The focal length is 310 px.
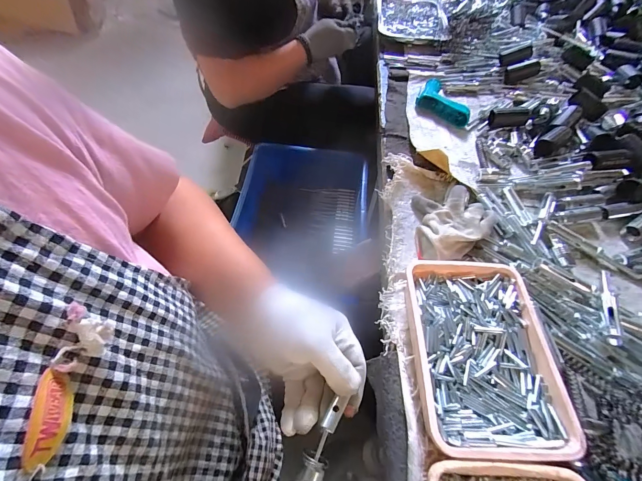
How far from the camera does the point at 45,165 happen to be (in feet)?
0.557

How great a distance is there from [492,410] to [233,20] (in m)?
0.933

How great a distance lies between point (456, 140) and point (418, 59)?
0.309 metres

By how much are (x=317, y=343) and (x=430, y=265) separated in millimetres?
197

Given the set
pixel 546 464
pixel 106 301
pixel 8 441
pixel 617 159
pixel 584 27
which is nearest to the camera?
pixel 8 441

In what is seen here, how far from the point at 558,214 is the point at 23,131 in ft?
1.979

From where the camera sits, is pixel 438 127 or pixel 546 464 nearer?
pixel 546 464

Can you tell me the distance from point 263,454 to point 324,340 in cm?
20.9

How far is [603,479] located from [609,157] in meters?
0.482

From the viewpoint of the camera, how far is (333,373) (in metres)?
0.252

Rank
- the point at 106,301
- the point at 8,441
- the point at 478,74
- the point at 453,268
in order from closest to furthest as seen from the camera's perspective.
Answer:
the point at 8,441, the point at 106,301, the point at 453,268, the point at 478,74

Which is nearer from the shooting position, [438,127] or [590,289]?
[590,289]

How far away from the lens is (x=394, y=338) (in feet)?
1.194

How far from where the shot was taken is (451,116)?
628 mm

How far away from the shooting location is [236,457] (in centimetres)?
27.2

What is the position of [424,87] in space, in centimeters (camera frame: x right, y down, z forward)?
(21.9, -32.5, 66.0)

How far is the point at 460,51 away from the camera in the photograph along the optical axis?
2.533ft

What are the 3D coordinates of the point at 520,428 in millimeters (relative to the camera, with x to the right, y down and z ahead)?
(196, 185, 306)

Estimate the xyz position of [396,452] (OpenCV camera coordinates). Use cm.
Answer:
(7.4, 20.7, 30.4)

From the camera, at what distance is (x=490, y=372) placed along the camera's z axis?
33.3cm

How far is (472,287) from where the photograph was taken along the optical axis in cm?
38.4

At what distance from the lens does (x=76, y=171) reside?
0.187 metres

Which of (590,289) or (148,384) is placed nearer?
(148,384)
